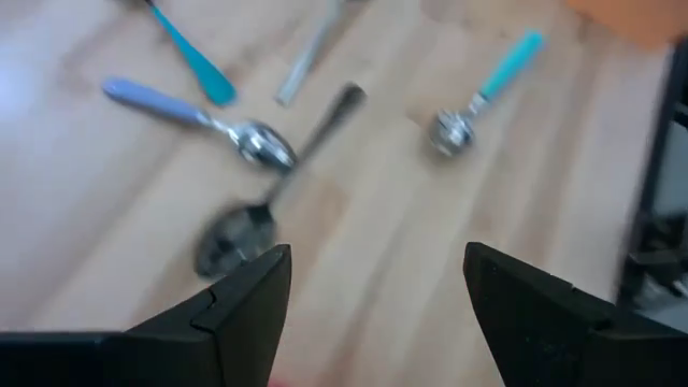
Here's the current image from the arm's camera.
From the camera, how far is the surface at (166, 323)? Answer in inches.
2.4 inches.
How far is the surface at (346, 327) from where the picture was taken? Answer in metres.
Estimated at 0.249 metres.
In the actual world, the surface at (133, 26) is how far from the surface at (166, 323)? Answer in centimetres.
Best guess: 33.1 centimetres.
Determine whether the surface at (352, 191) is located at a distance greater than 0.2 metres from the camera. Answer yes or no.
Yes.
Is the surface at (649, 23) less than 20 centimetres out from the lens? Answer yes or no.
No.
